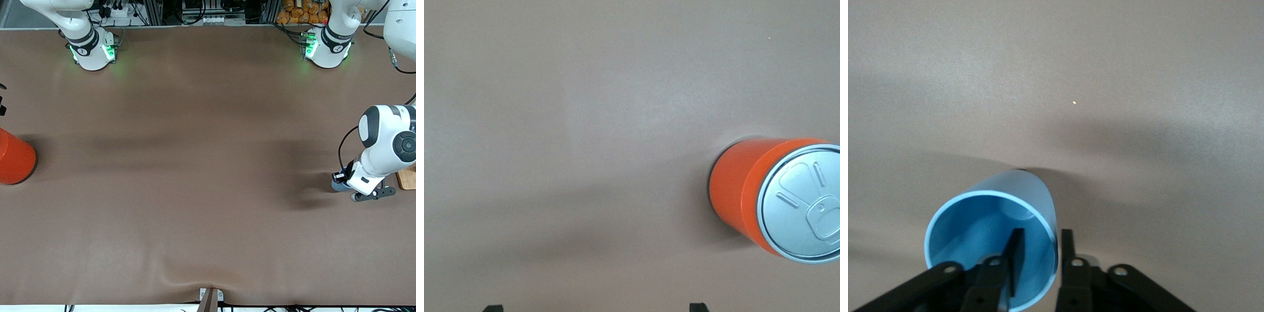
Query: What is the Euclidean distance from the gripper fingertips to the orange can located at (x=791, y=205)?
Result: It measures 0.362 m.
